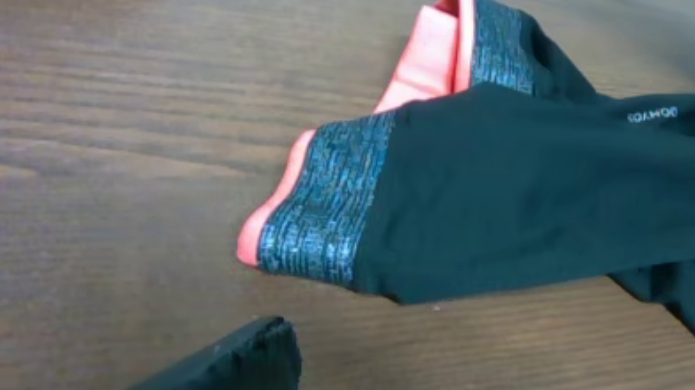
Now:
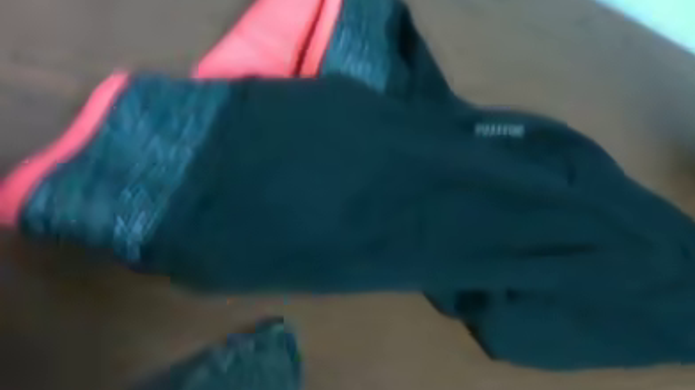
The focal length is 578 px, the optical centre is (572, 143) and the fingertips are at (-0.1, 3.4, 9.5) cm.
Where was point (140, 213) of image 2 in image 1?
[346, 238]
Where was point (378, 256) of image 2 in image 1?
[563, 247]
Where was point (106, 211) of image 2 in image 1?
[319, 240]
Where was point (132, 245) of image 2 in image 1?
[345, 266]
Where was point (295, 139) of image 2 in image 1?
[460, 150]
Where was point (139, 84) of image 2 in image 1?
[324, 130]
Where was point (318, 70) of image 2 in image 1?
[468, 88]
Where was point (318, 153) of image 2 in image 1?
[483, 159]
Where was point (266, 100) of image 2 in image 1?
[427, 120]
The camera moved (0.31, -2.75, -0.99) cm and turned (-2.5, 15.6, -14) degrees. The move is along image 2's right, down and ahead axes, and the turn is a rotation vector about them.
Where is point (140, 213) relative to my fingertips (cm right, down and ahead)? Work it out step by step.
Same point in image 1: (346, 238)
Lens distortion: small
Without the rotation = (346, 238) rotated by (2.5, -15.6, 14) degrees = (123, 138)
Disparity in y = 138 - 213 = -75 px
Pixels from centre = 138 - 143 = -5 px
Depth = (focal length * move down - pixels from centre * move ahead) / disparity = (578 * (-2.75) - (-5) * (-0.99)) / (-75) = (-1589.5 - 4.95) / (-75) = -1594.45 / (-75) = 21.3 cm
Right of the camera ~ -16.1 cm
Down from the camera ~ 2.6 cm
From the fingertips = (right, down, depth) - fingertips = (-16.1, 2.6, 21.3) - (-0.1, 3.4, 9.5) = (-16.0, -0.8, 11.8) cm
Would the fingertips close on that exact spot? no
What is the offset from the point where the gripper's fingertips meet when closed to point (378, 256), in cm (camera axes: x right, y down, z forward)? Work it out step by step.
Same point in image 1: (563, 247)
Lens distortion: small
Without the rotation = (563, 247) rotated by (2.5, -15.6, 14) degrees = (380, 200)
Disparity in y = 200 - 256 = -56 px
Pixels from centre = 200 - 143 = 57 px
Depth = (focal length * move down - pixels from centre * move ahead) / disparity = (578 * (-2.75) - 57 * (-0.99)) / (-56) = (-1589.5 - (-56.43)) / (-56) = -1533.07 / (-56) = 27.4 cm
Right of the camera = (x - centre x) * depth / focal length = (378 - 572) * 27.4 / 578 = -9.2 cm
Down from the camera = (y - centre y) * depth / focal length = (256 - 143) * 27.4 / 578 = 5.4 cm
From the fingertips = (right, down, depth) - fingertips = (-9.2, 5.4, 27.4) - (-0.1, 3.4, 9.5) = (-9.1, 2.0, 17.9) cm
Would the fingertips close on that exact spot? no
